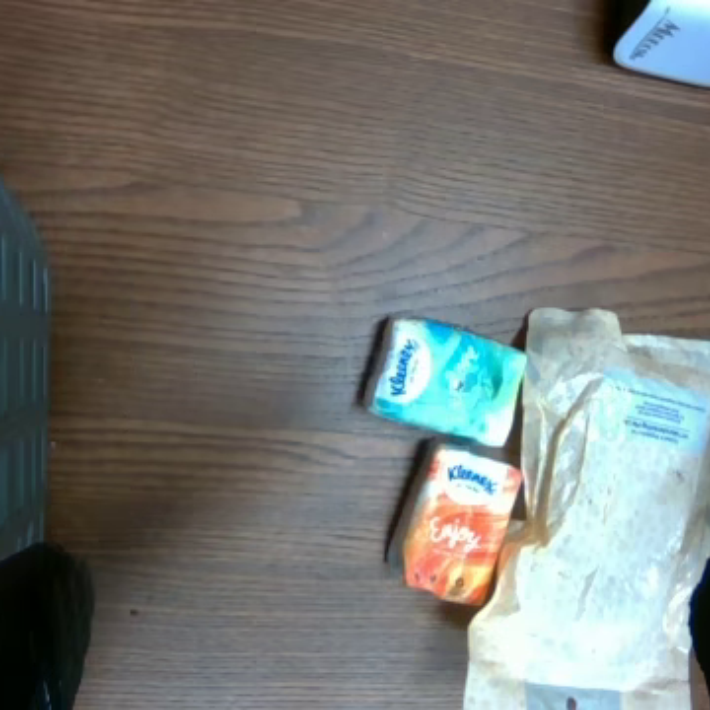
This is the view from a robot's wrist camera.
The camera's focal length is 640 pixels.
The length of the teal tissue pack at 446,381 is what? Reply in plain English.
Approximately 7.4 centimetres.
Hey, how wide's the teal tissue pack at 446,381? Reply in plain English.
About 5.3 centimetres across.
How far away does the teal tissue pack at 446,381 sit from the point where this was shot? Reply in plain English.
Looks like 32.7 centimetres.
